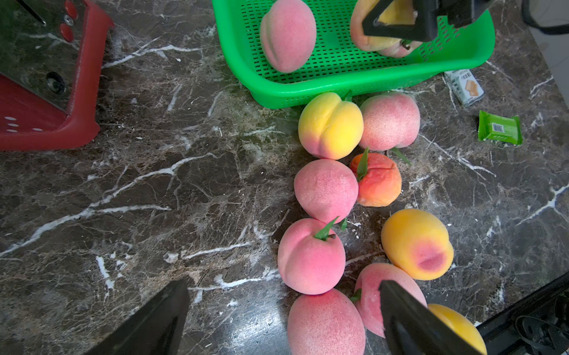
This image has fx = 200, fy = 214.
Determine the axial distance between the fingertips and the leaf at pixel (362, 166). 17.0 centimeters.
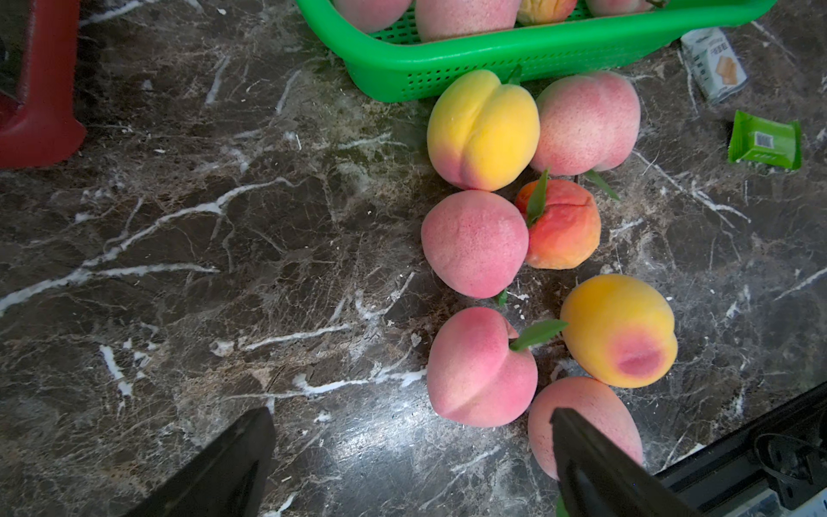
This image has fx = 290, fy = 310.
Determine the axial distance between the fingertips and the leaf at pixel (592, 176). 17.4 centimeters.
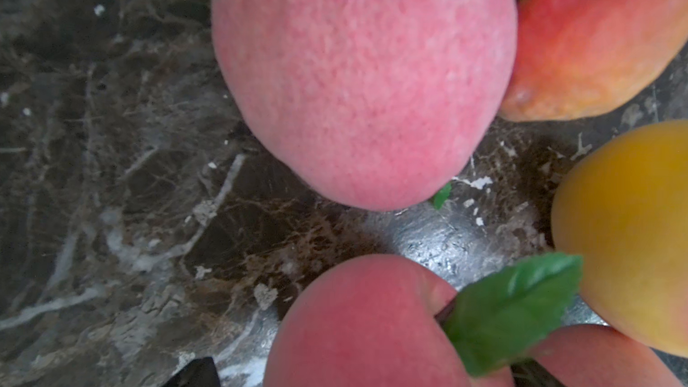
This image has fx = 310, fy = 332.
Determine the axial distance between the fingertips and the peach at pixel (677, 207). 2.1 centimeters.
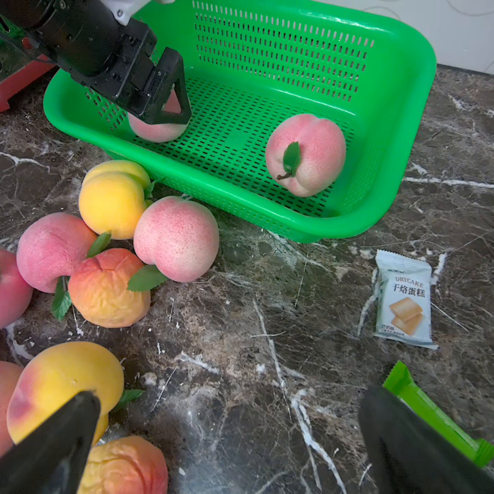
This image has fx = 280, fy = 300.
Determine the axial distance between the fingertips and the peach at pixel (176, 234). 16.0 centimeters.
